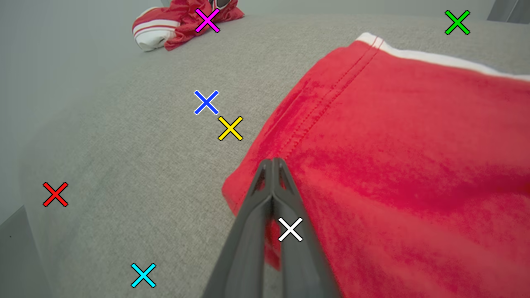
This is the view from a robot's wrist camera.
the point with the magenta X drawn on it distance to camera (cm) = 37.3
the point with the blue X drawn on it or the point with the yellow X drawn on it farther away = point with the blue X drawn on it
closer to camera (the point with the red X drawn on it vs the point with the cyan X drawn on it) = point with the cyan X drawn on it
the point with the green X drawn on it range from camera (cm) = 21.7
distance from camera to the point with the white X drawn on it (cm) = 6.6
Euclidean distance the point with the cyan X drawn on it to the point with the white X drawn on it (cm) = 12.3
